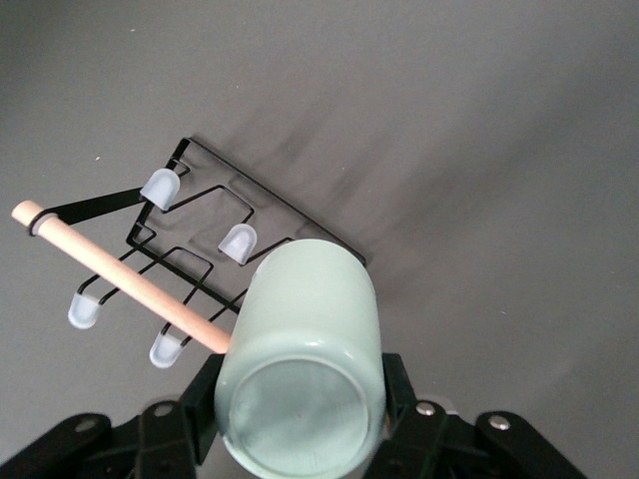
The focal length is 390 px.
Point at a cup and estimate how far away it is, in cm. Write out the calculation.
Position in the image: (301, 393)
Edges: (225, 359), (380, 359)
Apparent span = 380 - 225 = 155 px
True span ≈ 5.4 cm
Distance from the camera = focal length * true span / apparent span = 390 * 5.4 / 155 = 13.6 cm
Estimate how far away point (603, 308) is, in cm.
42.6
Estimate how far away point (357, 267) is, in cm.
19.7
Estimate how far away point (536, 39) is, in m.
0.36
